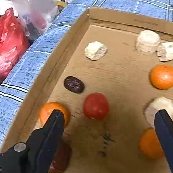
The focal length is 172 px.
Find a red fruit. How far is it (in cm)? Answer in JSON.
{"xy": [95, 105], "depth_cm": 18.0}
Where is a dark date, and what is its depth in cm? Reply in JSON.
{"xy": [74, 84], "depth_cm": 20.9}
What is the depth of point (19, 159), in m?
0.06
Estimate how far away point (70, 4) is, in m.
0.35
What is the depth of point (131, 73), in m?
0.24
